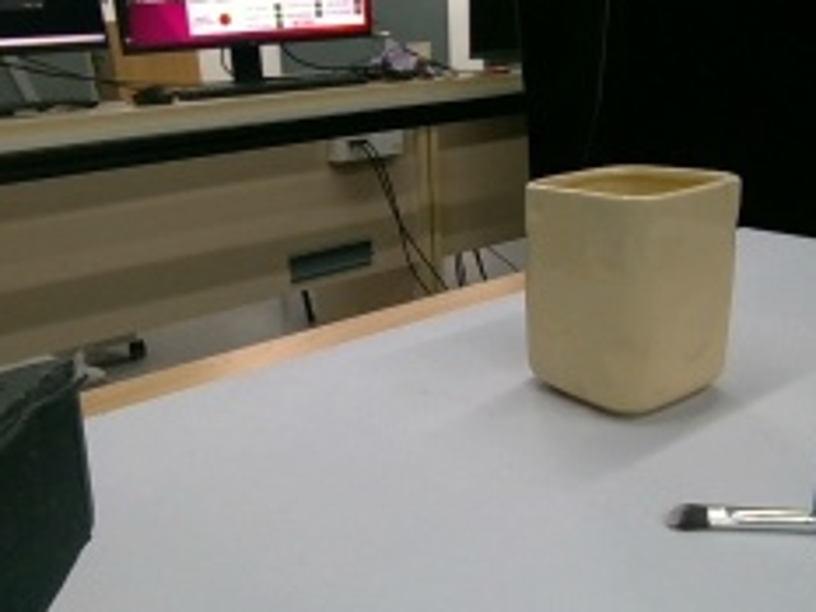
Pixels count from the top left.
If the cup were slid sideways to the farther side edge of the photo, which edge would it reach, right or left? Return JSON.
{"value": "left"}
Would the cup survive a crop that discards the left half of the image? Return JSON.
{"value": "yes"}
